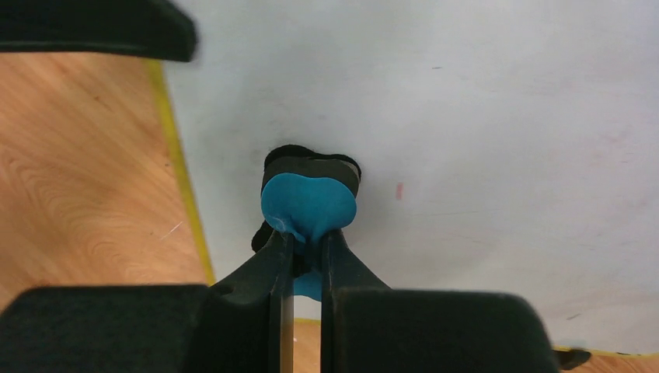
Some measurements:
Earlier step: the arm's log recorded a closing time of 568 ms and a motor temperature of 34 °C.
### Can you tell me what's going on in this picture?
A dark gripper is reaching down over a pale, smudged board with yellow edging that lies on a wood-grain surface.

### nearer the camera? the spot at pixel (468, 244) or the spot at pixel (186, 168)
Reply in plain English.
Of the spot at pixel (468, 244) and the spot at pixel (186, 168), nearest the camera position is the spot at pixel (186, 168).

### Measure the straight-line distance from the blue eraser at pixel (308, 203) to the spot at pixel (524, 292). Reply in plain English.
Going straight from the blue eraser at pixel (308, 203) to the spot at pixel (524, 292) covers 171 mm.

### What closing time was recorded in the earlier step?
The recorded closing time was 568 ms.

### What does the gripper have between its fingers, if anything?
A soft blue and black object

### Which one's nearer, the spot at pixel (47, 273) or the blue eraser at pixel (308, 203)? Reply in plain English.
Checking the spot at pixel (47, 273) against the blue eraser at pixel (308, 203), the one with less depth is the blue eraser at pixel (308, 203).

